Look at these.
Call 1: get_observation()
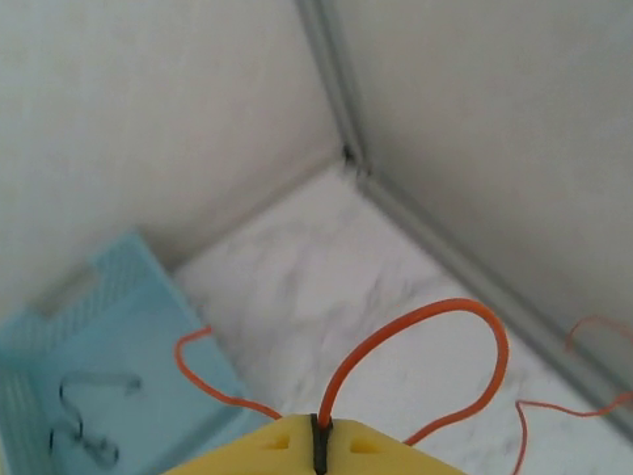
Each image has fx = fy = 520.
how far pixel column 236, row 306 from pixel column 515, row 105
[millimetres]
The segment joining pixel column 236, row 306 and pixel column 515, row 105 has a length of 361 mm.
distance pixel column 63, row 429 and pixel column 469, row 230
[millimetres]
As the crow flies, pixel column 63, row 429 to pixel column 469, row 230 is 490 mm.
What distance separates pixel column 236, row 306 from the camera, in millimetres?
The camera sees pixel column 236, row 306 at a depth of 592 mm.
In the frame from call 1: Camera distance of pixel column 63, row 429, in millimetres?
Pixel column 63, row 429 appears at a camera distance of 549 mm.
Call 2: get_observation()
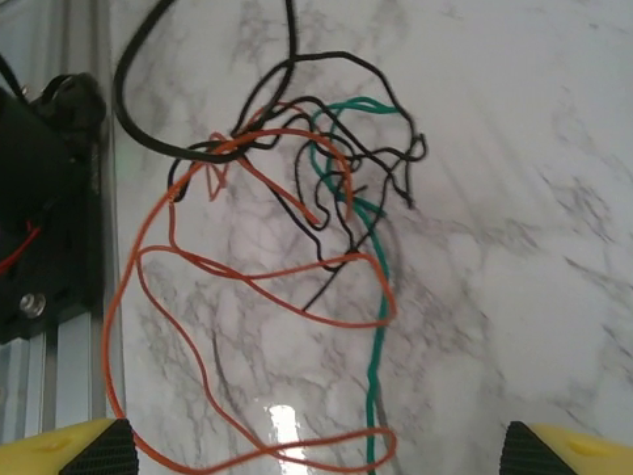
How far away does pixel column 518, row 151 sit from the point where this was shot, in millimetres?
Pixel column 518, row 151 lies at roughly 220 mm from the camera.
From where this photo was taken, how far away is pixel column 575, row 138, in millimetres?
The range from the camera to pixel column 575, row 138 is 213 mm.
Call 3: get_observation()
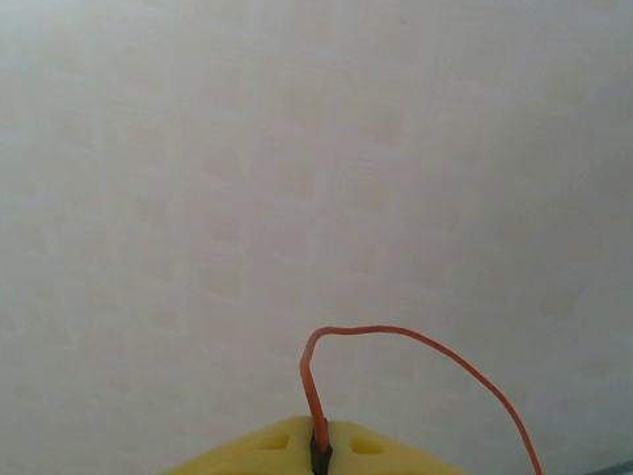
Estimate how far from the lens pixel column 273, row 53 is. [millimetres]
The z-distance from the camera to pixel column 273, row 53 is 287 mm.
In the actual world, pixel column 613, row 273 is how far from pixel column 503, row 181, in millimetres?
The segment joining pixel column 613, row 273 and pixel column 503, row 181 has a length of 104 mm.
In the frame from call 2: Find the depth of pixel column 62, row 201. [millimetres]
Measured from the camera, pixel column 62, row 201 is 301 mm away.
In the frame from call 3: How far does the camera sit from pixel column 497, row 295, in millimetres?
The distance from the camera to pixel column 497, row 295 is 359 mm.
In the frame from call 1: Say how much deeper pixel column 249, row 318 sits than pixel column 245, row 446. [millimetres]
How much farther pixel column 249, row 318 is than pixel column 245, row 446 from the camera: 498 mm.
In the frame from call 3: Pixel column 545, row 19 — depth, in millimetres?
Looking through the camera, pixel column 545, row 19 is about 266 mm away.
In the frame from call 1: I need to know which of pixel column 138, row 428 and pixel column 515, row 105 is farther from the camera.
Ranking pixel column 138, row 428 and pixel column 515, row 105 by depth, the farther comes out as pixel column 138, row 428.
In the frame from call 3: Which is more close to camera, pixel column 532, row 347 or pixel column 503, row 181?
Looking at pixel column 532, row 347 and pixel column 503, row 181, the camera sits closer to pixel column 503, row 181.
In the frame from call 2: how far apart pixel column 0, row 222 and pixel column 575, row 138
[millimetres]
The 3D distance between pixel column 0, row 222 and pixel column 575, row 138 comes to 303 mm.
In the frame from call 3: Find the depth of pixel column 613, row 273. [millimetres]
The image puts pixel column 613, row 273 at a depth of 340 mm.
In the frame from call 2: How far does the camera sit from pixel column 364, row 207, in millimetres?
Pixel column 364, row 207 appears at a camera distance of 235 mm.
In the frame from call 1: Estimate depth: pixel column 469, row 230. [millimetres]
Pixel column 469, row 230 is at a depth of 564 mm.
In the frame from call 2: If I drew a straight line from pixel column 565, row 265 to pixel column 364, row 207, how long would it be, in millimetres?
From pixel column 565, row 265 to pixel column 364, row 207 it is 87 mm.
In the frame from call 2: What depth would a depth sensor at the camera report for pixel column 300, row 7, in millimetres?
The camera's distance to pixel column 300, row 7 comes out to 331 mm.
